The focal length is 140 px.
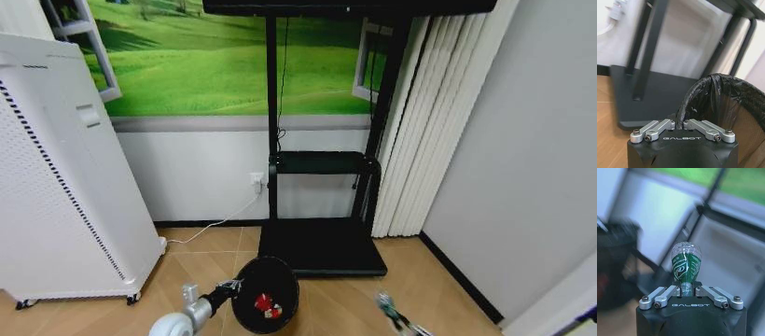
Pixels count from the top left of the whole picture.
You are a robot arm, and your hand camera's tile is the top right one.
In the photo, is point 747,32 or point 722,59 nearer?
point 747,32

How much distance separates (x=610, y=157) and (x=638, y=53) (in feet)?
1.514

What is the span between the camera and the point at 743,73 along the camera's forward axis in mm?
1192

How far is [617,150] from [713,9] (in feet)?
3.010

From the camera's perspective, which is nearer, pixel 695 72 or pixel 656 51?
pixel 656 51

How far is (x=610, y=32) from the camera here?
66.2cm

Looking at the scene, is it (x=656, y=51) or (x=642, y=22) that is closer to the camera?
(x=642, y=22)

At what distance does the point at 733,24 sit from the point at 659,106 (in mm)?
659

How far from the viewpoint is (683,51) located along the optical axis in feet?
3.125

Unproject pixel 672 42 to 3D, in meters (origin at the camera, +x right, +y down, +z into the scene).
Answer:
(-0.053, -0.259, 0.873)

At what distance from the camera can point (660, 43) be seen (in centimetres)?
83.1

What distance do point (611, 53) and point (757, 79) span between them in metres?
1.118

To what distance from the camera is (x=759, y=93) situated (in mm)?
255

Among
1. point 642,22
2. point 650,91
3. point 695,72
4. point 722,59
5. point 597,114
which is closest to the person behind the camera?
point 597,114

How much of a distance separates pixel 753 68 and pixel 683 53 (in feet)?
2.169

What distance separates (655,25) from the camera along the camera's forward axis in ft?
1.580

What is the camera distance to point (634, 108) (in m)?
0.509

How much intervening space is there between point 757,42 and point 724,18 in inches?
12.07

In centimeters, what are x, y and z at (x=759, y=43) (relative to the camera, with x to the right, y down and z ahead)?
(57.4, -29.6, 106.6)

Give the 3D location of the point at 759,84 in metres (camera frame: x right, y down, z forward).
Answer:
(0.636, 0.002, 1.179)

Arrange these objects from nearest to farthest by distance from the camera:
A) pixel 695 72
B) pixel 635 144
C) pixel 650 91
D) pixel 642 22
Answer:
pixel 635 144
pixel 642 22
pixel 650 91
pixel 695 72

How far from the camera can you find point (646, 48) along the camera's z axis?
0.498m

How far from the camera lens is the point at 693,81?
1022 millimetres
